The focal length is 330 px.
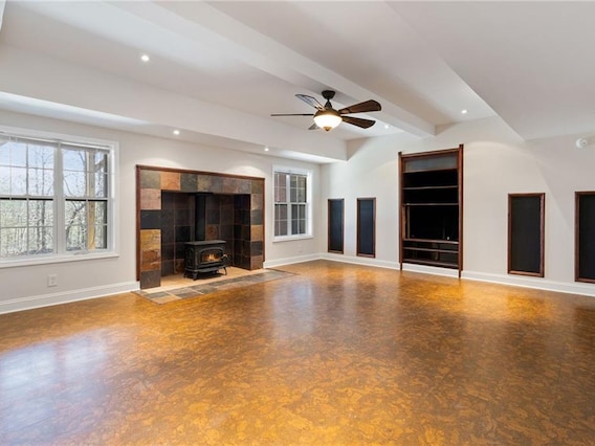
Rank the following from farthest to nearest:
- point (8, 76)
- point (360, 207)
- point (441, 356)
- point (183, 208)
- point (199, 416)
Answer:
point (360, 207) > point (183, 208) > point (8, 76) > point (441, 356) > point (199, 416)

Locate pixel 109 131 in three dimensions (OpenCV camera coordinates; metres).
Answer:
(-3.00, -1.46, 5.37)

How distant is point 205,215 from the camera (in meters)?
7.33

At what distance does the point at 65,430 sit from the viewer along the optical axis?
2160mm

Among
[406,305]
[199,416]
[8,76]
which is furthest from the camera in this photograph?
[406,305]

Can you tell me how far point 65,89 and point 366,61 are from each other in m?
3.69

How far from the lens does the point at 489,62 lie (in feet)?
9.24

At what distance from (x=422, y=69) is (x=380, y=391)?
369cm

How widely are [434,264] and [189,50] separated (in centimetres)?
625

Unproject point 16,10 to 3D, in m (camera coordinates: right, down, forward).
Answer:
(-2.54, -1.92, 3.05)

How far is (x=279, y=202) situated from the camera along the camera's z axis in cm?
857

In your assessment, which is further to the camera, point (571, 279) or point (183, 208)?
point (183, 208)

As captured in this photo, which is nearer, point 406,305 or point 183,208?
point 406,305

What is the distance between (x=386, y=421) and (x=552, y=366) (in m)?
1.83

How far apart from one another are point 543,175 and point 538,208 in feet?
1.96

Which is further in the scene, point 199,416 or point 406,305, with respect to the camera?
point 406,305

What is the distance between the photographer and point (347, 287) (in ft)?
19.9

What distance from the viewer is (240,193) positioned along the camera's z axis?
24.2 feet

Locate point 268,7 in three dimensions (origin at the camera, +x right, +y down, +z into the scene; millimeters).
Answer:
(-245, -1835, 2853)

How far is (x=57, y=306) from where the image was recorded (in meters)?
4.83

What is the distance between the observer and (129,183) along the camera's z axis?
18.5 feet

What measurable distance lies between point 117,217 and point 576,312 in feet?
22.8

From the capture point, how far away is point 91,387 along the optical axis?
2.66 m
